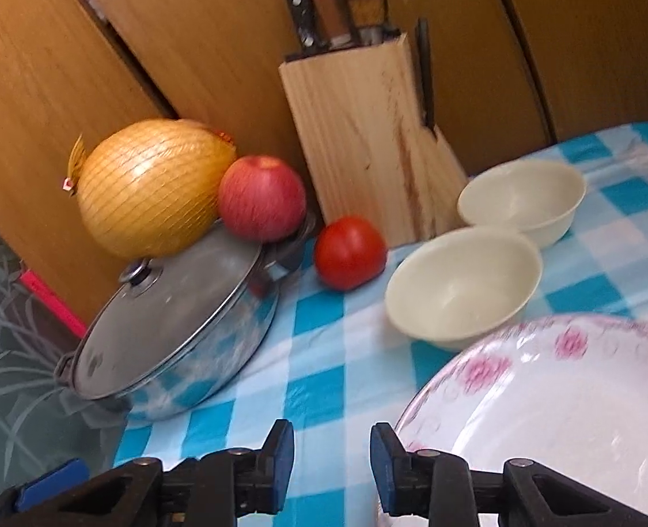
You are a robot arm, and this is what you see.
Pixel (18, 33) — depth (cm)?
~37.0 centimeters
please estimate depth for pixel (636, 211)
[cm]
~30.7 centimeters
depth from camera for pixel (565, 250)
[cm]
~31.6 centimeters
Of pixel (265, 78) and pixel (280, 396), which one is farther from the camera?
Pixel (265, 78)
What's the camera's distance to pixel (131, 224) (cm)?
~36.5 centimeters
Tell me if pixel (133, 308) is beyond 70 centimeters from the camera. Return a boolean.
False
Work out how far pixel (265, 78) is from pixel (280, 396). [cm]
~31.6 centimeters
